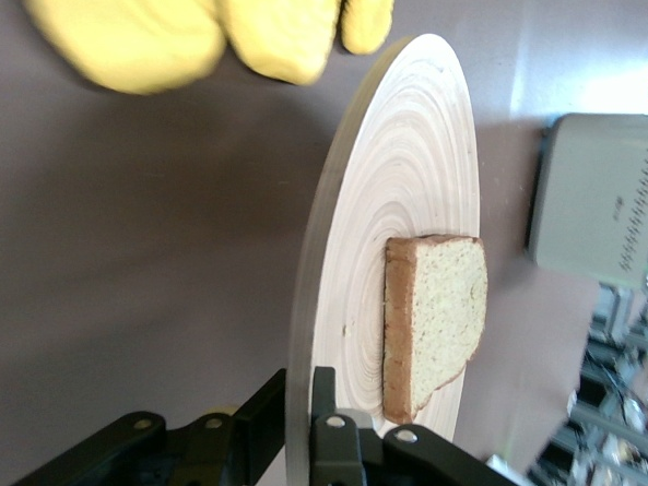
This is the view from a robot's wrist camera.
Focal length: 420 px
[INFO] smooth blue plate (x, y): no smooth blue plate in view
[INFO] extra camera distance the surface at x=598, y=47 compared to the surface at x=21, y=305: 0.51 m
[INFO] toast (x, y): x=444, y=308
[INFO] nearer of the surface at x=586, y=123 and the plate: the plate
